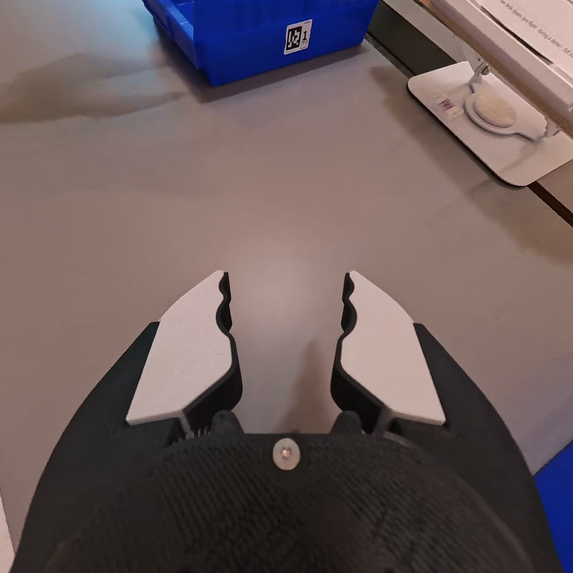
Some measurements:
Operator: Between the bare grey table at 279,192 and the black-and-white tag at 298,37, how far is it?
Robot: 23.1 centimetres
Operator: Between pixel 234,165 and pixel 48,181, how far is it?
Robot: 18.3 centimetres
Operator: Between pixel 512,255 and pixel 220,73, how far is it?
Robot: 40.8 centimetres
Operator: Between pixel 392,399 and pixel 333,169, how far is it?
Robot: 28.0 centimetres
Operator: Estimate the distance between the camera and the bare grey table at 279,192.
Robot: 26.5 centimetres
